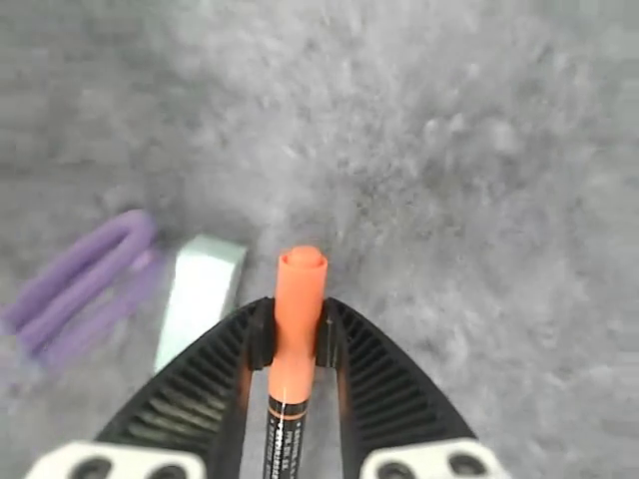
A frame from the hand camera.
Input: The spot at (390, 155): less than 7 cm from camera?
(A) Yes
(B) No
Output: (B)
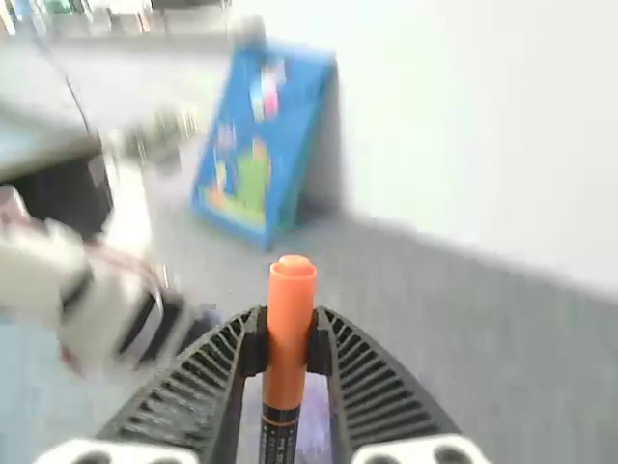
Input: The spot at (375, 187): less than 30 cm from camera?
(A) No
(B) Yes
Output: (A)
